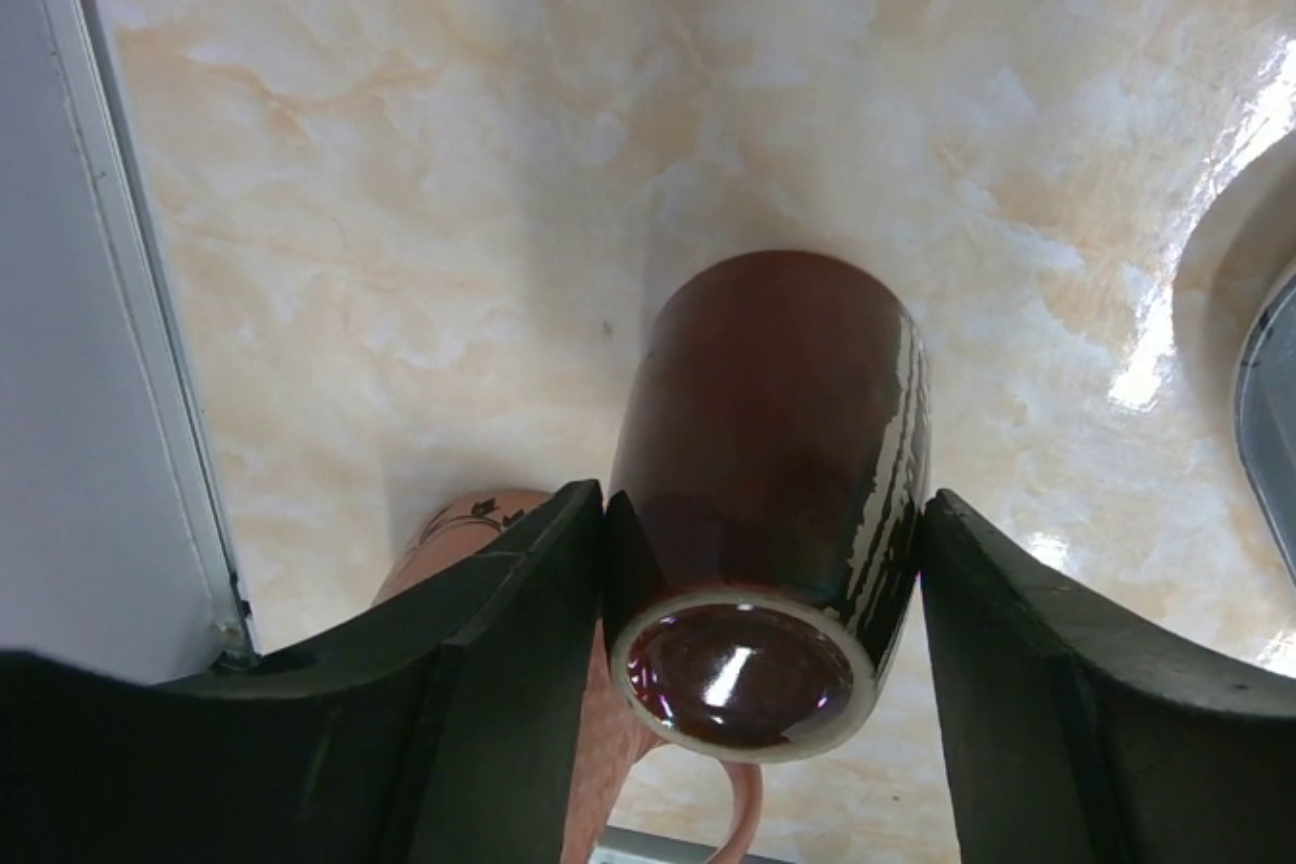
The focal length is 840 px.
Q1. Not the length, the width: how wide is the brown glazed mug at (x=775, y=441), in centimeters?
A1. 5.0

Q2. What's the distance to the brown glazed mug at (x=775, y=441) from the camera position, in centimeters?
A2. 13.1

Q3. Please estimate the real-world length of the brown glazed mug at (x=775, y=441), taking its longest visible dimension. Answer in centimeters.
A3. 9.3

